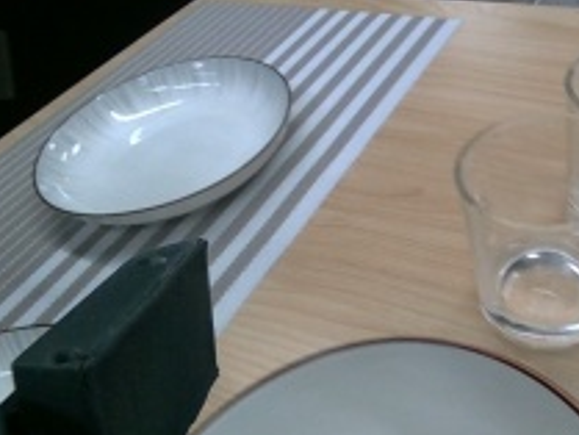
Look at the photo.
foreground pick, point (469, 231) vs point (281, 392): point (281, 392)
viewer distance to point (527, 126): 10.0 in
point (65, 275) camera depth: 15.7 in
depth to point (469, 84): 17.0 in
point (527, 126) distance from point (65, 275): 11.5 in
